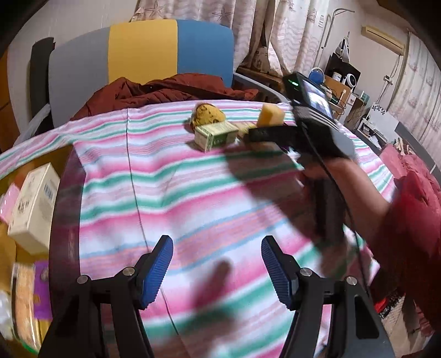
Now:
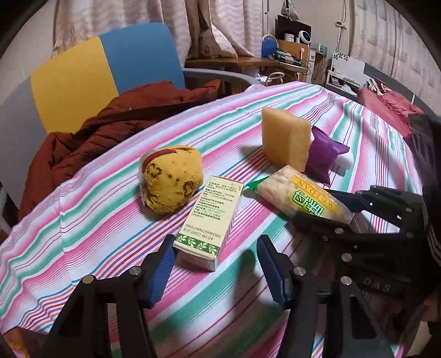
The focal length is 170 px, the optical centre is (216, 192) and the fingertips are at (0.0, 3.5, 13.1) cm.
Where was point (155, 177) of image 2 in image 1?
[202, 110]
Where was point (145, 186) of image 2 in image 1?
[195, 115]
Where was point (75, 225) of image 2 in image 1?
[139, 126]
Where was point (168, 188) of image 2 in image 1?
[207, 117]
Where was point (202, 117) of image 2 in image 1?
[234, 105]
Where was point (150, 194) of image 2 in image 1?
[196, 118]
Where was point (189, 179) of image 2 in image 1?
[217, 118]
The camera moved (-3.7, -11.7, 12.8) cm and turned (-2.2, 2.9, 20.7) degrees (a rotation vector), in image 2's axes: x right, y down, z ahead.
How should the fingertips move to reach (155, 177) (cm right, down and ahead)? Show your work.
Same point in image 1: (202, 110)
Lens distortion: too large to triangulate
Estimated depth ≈ 13.0 cm
Right of the camera ≈ -4.9 cm
Down from the camera ≈ -1.2 cm
Offset = (right, down, depth) − fingertips = (-4.9, -1.2, 13.0) − (0.0, 3.5, 13.1) = (-4.9, -4.7, -0.1) cm
Between the fingers? no
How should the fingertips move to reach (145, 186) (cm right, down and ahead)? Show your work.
Same point in image 1: (195, 115)
Lens distortion: too large to triangulate
Estimated depth ≈ 13.9 cm
Right of the camera ≈ -6.2 cm
Down from the camera ≈ -0.5 cm
Offset = (right, down, depth) − fingertips = (-6.2, -0.5, 13.9) − (0.0, 3.5, 13.1) = (-6.2, -4.0, 0.8) cm
Between the fingers? no
